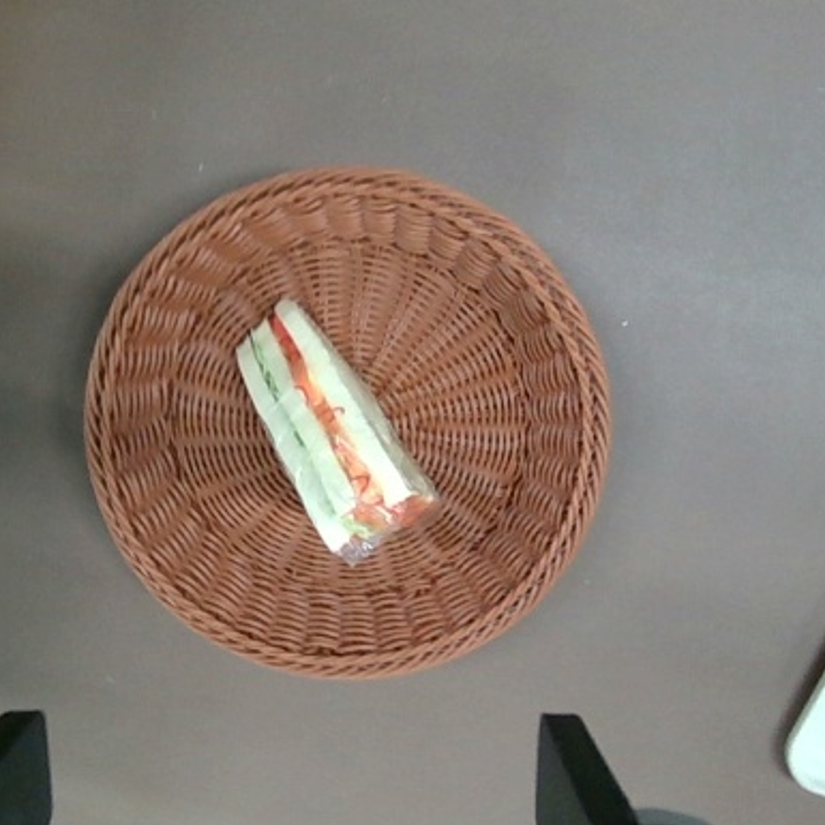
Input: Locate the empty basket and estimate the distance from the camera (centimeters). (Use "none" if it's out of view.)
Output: none
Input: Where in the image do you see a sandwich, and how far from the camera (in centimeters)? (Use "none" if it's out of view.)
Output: (328, 451), 41.4cm
